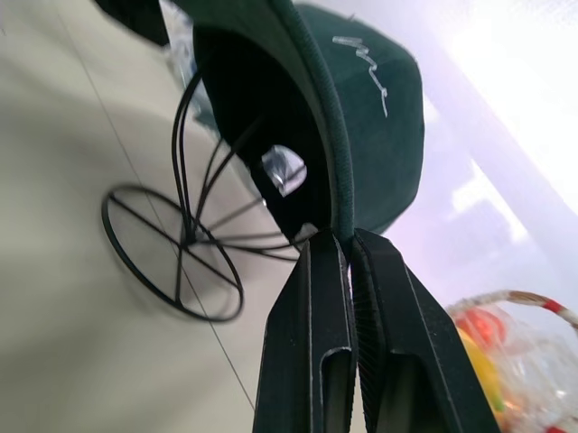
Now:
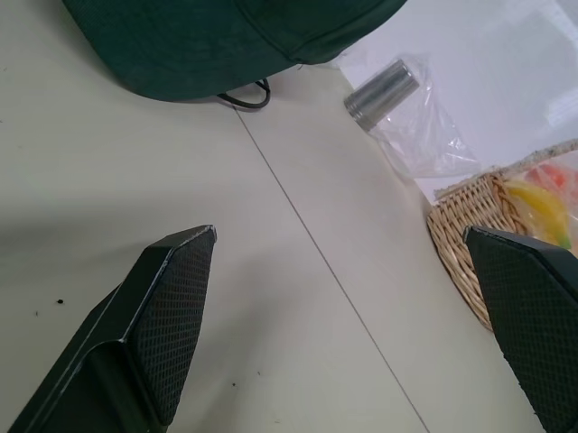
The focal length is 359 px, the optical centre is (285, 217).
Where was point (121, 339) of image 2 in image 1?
on the gripper
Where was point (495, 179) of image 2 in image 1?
hidden
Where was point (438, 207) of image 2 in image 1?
hidden
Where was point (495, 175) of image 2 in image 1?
hidden
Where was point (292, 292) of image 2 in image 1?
out of view
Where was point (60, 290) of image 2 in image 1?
out of view
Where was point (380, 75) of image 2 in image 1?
hidden
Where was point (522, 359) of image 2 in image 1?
on the gripper
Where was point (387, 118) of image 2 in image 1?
hidden
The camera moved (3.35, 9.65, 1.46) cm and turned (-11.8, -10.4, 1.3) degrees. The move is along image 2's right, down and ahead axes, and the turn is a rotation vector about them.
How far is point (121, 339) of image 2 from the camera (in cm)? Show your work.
Same point in image 1: it moves with the camera, so can't triangulate
Estimated depth ≈ 5.7 cm
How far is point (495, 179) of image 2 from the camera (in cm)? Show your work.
Same point in image 1: hidden, so can't triangulate
Estimated depth ≈ 44.0 cm
